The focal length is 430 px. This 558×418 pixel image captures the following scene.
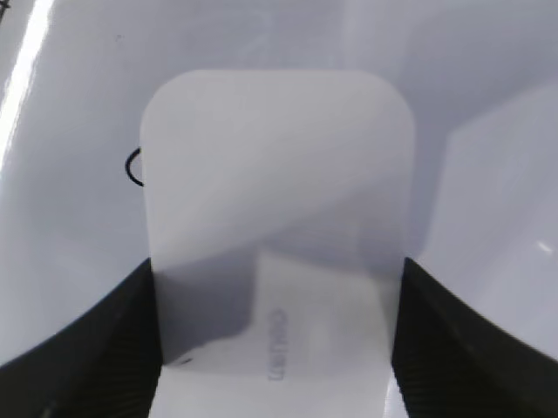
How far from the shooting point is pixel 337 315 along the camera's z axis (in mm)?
108

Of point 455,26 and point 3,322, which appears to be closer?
point 455,26

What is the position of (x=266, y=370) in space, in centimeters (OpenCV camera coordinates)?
(-0.4, 4.7, 11.4)

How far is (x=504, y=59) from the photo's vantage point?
6.47 inches

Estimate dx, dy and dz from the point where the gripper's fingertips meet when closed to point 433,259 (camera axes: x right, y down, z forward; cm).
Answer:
(6.8, 0.4, 6.8)

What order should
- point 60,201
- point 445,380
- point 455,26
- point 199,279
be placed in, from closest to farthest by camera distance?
point 445,380 < point 199,279 < point 455,26 < point 60,201

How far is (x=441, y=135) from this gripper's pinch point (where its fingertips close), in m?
0.098

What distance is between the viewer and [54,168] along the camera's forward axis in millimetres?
190

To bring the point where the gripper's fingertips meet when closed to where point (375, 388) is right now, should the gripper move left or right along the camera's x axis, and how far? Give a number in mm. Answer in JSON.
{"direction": "right", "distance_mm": 27}

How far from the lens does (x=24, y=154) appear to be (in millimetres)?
189

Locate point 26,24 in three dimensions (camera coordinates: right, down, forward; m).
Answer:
(-0.103, -0.068, 0.174)

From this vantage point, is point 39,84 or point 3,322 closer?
point 39,84

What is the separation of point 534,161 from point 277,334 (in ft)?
0.430

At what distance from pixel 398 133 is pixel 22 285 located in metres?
0.196

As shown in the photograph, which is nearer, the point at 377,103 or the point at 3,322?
the point at 377,103

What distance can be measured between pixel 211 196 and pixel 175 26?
101 millimetres

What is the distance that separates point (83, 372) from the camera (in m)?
0.068

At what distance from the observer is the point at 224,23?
0.552ft

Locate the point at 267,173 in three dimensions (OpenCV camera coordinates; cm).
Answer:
(-0.3, -0.4, 9.7)

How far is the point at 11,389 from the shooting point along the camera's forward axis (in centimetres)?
6.3

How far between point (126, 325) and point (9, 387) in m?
0.024

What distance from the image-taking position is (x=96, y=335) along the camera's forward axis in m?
0.079

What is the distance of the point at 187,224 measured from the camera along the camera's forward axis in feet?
0.329

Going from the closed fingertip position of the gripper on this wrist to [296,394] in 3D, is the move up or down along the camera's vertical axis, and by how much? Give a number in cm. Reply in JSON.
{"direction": "down", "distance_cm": 3.0}

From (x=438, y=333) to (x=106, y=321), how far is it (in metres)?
0.065

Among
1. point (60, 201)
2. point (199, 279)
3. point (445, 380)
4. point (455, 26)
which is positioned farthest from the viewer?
point (60, 201)

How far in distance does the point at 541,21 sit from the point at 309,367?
0.149 meters
